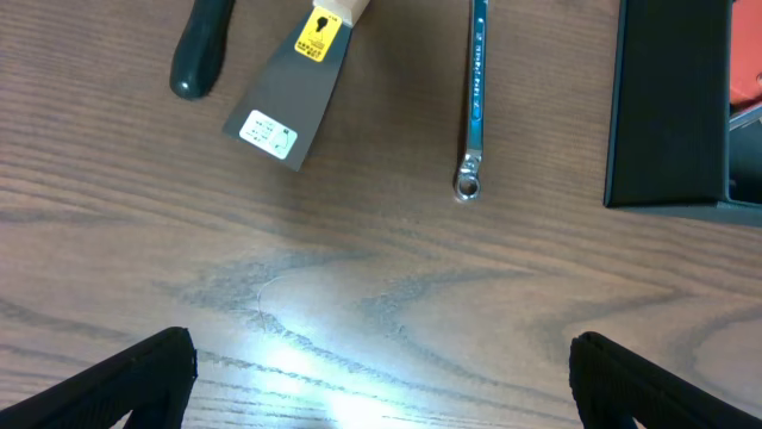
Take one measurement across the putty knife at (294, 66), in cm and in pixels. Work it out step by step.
Physical size ≈ 4.0 cm
Edges: (272, 55), (334, 86)
Apparent size = sqrt((334 - 272)^2 + (86 - 55)^2) = 69 px
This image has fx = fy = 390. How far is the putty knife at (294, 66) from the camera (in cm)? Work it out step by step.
Depth = focal length * physical size / apparent size = 390 * 4.0 / 69 = 22.6 cm
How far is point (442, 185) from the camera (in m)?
0.244
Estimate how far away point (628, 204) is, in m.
0.236
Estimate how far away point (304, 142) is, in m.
0.231
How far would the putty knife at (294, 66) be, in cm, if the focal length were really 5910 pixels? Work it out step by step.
Depth = focal length * physical size / apparent size = 5910 * 4.0 / 69 = 342.6 cm
